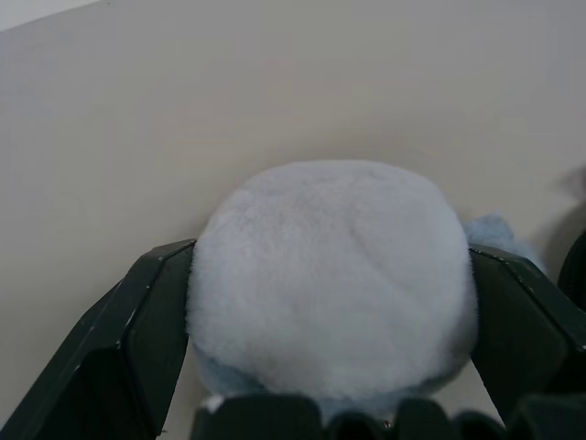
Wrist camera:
Compared to pixel (x=380, y=382), how much farther from the lens is pixel (x=258, y=178)? -> around 0.028 m
Compared to pixel (x=386, y=403), how much farther from the lens is pixel (x=352, y=183)? -> around 0.021 m
How far away from the viewer does pixel (x=419, y=208) sit? -> around 0.087 m
Give the depth of pixel (x=393, y=214) relative to the camera. -> around 0.085 m
